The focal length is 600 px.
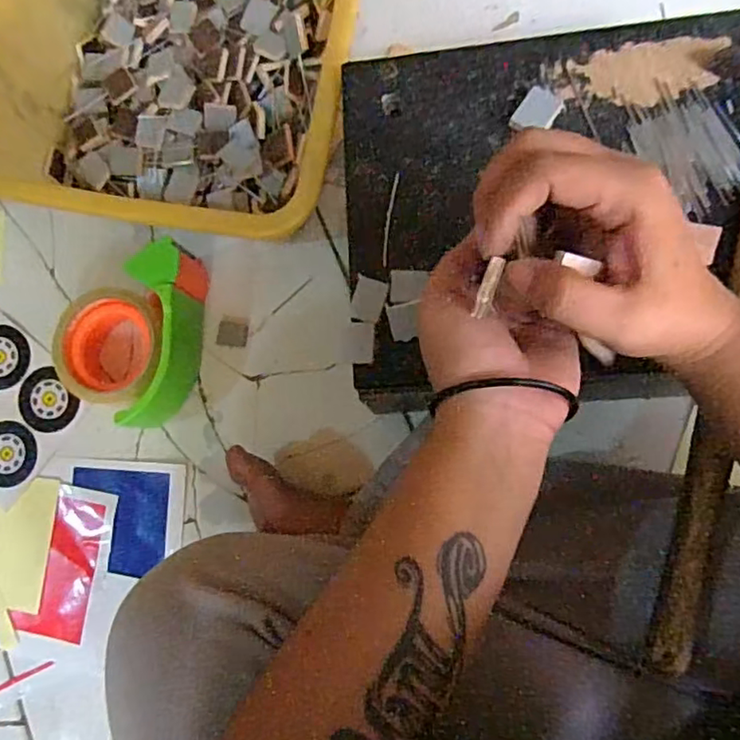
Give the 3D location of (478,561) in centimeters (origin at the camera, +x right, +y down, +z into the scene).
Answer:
(4.5, 8.2, 24.9)

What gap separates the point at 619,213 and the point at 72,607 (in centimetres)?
50.0

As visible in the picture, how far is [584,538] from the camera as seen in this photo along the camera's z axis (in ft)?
1.192

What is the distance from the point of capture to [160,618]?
296 mm

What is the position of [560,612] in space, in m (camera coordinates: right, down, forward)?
(0.113, 0.147, 0.356)

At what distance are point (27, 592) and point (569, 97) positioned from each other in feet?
1.804

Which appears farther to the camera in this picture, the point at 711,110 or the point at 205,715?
the point at 711,110

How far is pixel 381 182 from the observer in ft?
1.217

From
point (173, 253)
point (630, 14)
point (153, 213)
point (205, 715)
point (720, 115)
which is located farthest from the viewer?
point (630, 14)

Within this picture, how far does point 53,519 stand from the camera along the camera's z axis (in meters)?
0.485

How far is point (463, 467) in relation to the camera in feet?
0.835

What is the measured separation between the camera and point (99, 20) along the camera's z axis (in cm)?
51.1

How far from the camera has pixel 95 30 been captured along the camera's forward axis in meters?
0.510

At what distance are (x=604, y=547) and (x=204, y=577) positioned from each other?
0.233 meters

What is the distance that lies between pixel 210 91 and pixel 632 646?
1.587ft

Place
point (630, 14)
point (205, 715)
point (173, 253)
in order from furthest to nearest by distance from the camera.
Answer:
point (630, 14)
point (173, 253)
point (205, 715)

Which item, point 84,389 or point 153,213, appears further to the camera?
point 84,389

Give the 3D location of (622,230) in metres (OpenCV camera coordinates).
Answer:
(0.095, -0.052, 0.239)

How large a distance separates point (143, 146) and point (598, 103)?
0.325 meters

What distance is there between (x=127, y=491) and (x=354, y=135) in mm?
335

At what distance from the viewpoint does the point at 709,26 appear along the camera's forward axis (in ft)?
1.220

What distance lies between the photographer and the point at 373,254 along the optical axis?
0.367m

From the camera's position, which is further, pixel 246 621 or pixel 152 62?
pixel 152 62
